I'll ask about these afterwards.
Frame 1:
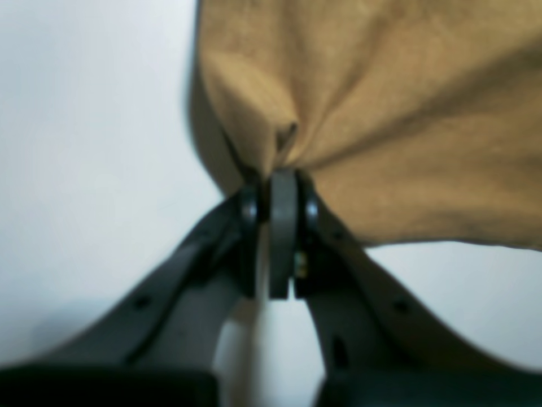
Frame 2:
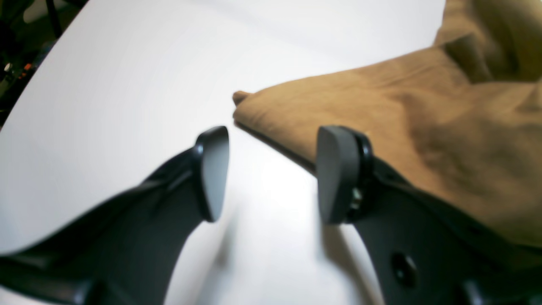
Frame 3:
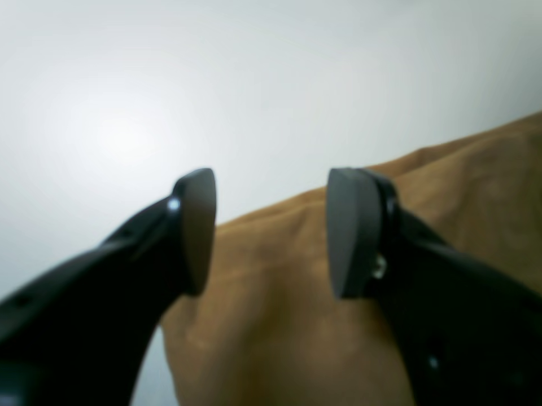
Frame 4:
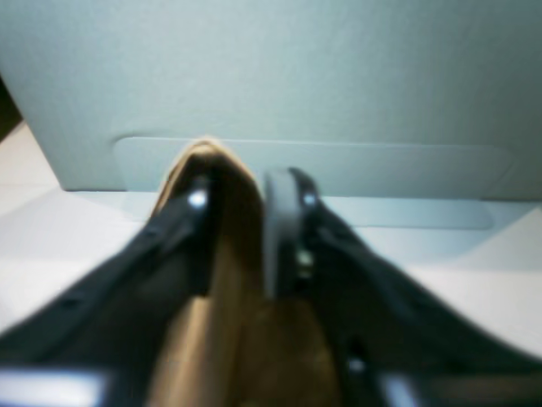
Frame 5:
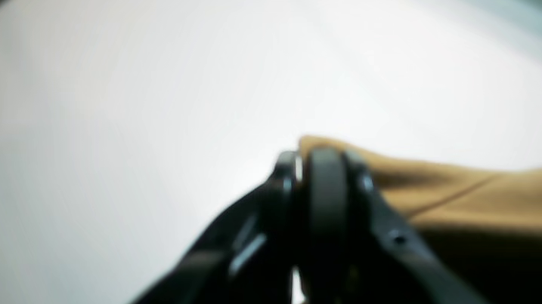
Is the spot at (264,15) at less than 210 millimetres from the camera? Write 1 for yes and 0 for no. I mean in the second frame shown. 0
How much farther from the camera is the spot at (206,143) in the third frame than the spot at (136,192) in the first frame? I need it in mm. 69 millimetres
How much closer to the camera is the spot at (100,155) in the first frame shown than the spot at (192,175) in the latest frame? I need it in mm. 212 millimetres
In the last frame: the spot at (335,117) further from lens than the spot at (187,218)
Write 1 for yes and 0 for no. 1
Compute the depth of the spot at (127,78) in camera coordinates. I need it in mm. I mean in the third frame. 186 millimetres
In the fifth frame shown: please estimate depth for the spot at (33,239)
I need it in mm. 276 millimetres
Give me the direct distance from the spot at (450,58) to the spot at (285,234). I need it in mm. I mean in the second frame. 183 millimetres
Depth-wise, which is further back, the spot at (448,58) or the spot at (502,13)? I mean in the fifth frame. The spot at (502,13)
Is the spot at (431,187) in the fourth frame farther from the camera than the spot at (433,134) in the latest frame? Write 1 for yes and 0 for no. 1
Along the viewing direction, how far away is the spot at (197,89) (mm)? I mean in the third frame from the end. 189 millimetres
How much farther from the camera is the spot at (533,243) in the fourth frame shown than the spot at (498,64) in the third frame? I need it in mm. 264 millimetres
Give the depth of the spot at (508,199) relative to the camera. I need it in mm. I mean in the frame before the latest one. 516 millimetres
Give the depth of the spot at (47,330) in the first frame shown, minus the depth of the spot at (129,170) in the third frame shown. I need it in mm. -58 millimetres
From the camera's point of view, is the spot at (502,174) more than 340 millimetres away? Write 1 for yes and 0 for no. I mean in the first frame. 0
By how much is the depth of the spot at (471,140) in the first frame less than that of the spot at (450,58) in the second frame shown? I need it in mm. 34 millimetres
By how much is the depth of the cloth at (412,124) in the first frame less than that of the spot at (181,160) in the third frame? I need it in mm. 49 millimetres
